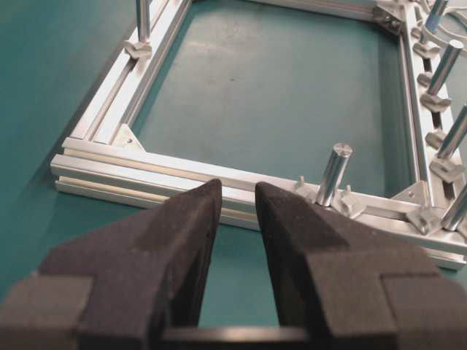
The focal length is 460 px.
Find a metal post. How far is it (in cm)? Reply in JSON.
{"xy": [343, 151], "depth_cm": 28.9}
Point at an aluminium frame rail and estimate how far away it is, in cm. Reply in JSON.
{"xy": [104, 164], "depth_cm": 33.7}
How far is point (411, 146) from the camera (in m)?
0.400
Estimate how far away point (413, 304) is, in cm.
6.8
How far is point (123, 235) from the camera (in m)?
0.092
